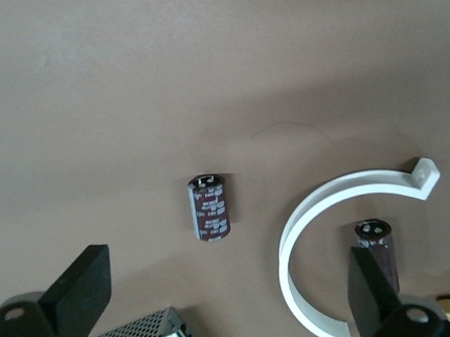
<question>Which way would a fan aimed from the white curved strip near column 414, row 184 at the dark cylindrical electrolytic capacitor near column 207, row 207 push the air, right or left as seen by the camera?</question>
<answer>Left</answer>
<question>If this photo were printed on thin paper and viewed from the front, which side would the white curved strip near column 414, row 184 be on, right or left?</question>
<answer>Right</answer>
